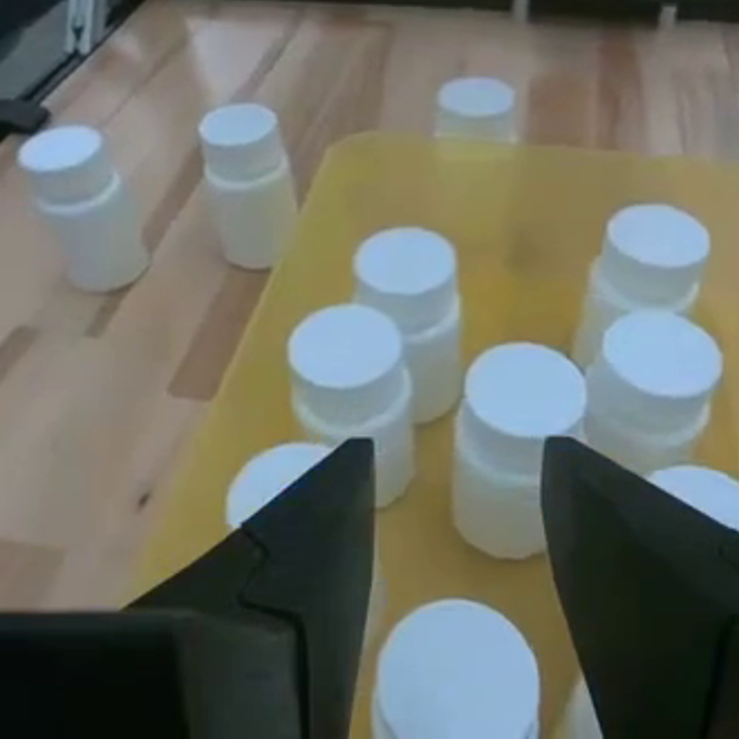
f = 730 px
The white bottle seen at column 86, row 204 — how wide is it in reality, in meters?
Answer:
around 0.035 m
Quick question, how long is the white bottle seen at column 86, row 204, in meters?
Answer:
around 0.077 m
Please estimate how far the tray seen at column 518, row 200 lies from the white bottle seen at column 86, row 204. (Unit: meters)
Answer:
around 0.191 m
